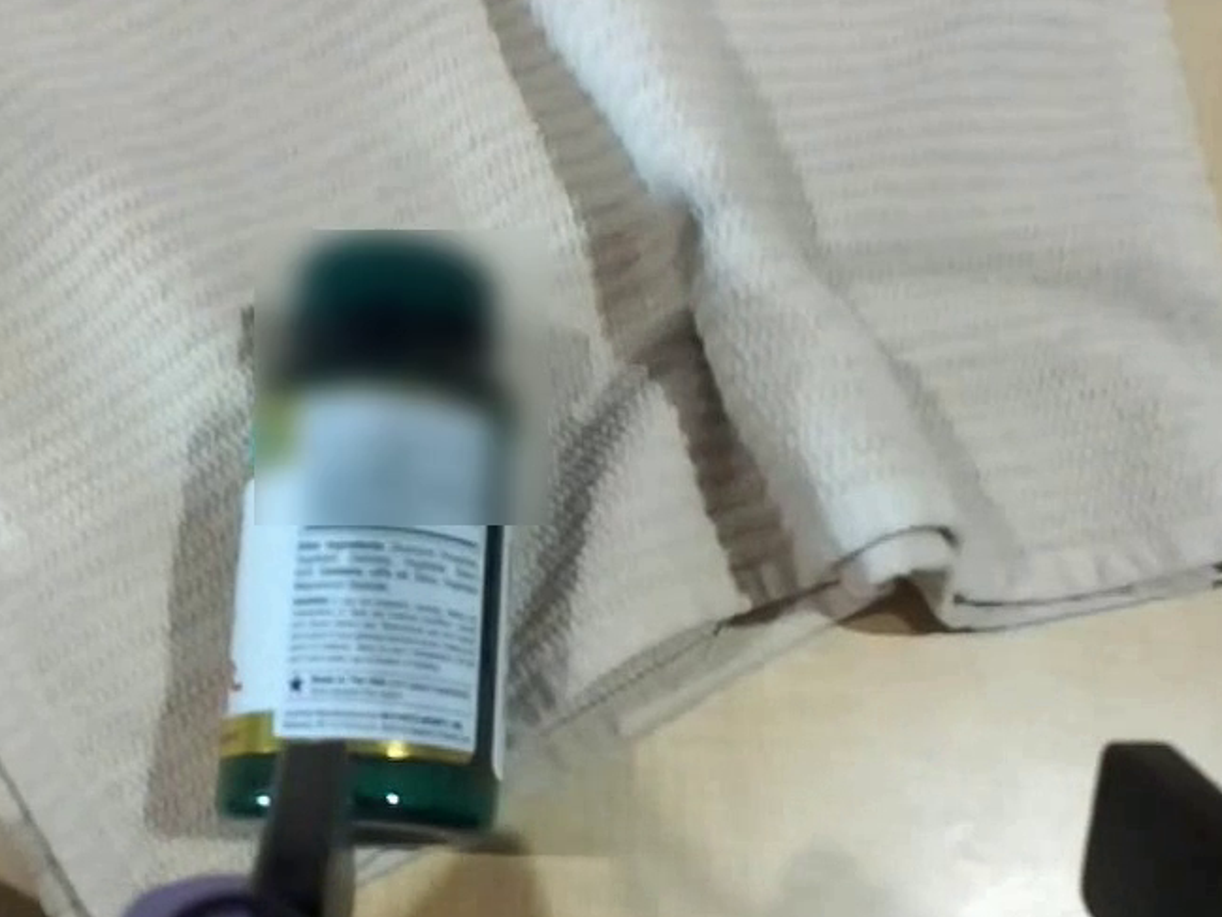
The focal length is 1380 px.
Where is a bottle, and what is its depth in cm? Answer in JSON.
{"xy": [366, 635], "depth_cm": 23.7}
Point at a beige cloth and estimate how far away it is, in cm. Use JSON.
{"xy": [6, 168], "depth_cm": 29.3}
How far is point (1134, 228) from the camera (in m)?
0.307
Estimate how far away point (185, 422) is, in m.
0.287
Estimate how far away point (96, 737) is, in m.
0.274
